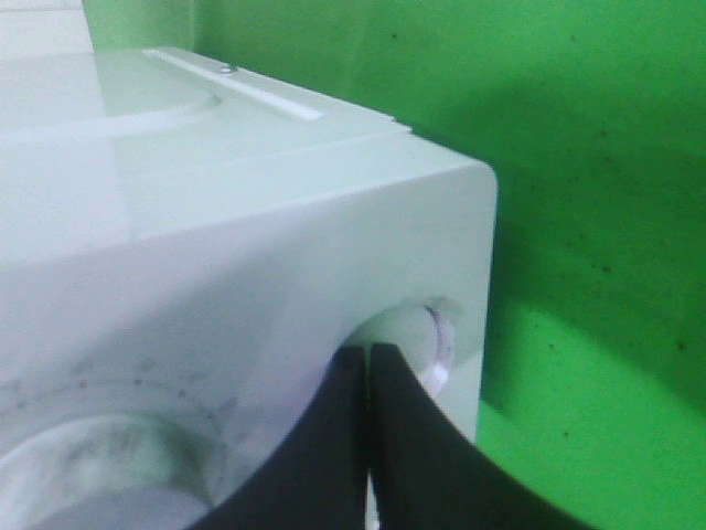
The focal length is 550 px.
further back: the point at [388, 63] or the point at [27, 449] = The point at [388, 63].
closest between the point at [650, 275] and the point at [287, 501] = The point at [287, 501].
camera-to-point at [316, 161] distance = 12.0 cm.
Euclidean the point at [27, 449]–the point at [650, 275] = 11.6 cm.
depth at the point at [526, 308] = 14.5 cm.
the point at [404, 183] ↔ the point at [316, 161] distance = 2.2 cm.
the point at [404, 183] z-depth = 10.9 cm.
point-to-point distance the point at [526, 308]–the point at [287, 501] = 9.8 cm.
